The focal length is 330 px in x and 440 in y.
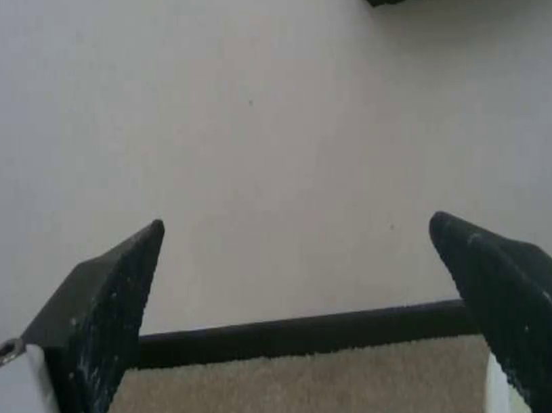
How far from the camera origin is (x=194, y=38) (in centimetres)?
39.2

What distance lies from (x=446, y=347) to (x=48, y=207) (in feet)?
2.096

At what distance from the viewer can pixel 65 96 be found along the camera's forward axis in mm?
416

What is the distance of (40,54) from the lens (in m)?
0.394

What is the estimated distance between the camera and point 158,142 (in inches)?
17.55

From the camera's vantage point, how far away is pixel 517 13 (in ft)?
1.281

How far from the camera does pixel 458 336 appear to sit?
555 millimetres

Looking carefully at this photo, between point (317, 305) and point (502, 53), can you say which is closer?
point (502, 53)

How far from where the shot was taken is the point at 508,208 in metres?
0.490

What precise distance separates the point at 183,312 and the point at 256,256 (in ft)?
0.530

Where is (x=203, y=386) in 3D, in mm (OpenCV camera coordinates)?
(-120, 223, 543)

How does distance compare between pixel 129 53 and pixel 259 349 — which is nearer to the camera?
pixel 129 53

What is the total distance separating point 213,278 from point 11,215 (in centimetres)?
31.4

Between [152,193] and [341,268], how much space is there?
30.6 centimetres

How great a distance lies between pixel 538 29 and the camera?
1.302ft

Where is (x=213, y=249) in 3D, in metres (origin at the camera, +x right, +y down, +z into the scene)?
(-0.099, 0.050, 0.519)

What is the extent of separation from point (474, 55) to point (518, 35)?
5.2 cm

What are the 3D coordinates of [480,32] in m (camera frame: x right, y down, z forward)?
(0.250, -0.160, 0.398)

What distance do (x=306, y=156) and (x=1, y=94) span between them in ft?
1.328

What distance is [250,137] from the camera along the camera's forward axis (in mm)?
446
